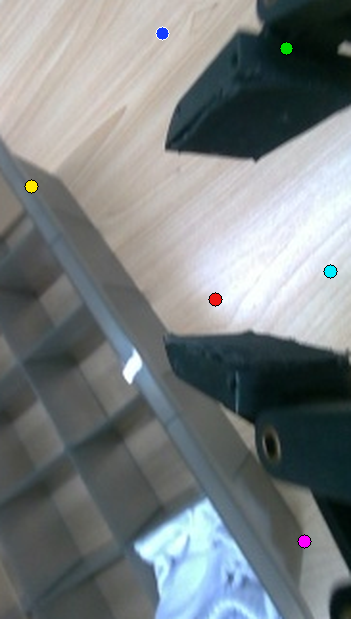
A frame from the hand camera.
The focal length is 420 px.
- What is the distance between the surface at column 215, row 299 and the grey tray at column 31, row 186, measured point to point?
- Approx. 12.4 cm
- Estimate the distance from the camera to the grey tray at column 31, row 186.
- Approx. 21.3 cm
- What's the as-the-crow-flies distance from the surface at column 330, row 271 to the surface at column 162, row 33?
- Approx. 19.8 cm
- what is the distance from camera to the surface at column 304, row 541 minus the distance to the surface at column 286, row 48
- Approx. 17.3 cm
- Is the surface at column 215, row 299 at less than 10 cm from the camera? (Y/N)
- N
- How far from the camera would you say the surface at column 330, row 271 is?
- Approx. 23.0 cm
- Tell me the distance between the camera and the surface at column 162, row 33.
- Approx. 27.3 cm
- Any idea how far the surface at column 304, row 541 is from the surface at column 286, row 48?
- Approx. 25.1 cm
